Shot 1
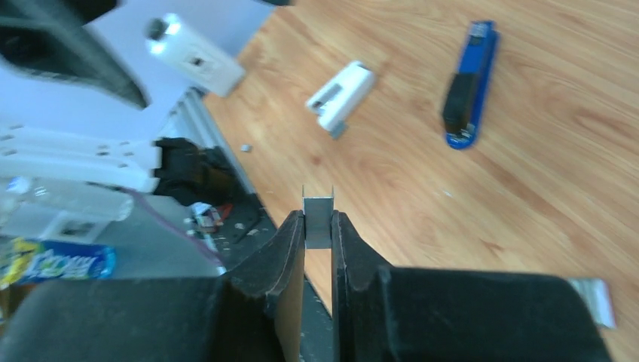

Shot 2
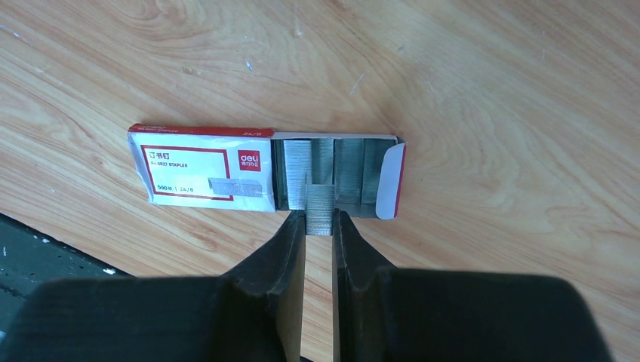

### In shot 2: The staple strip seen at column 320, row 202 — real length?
2.3 centimeters

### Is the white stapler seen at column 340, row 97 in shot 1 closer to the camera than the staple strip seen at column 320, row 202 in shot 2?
no

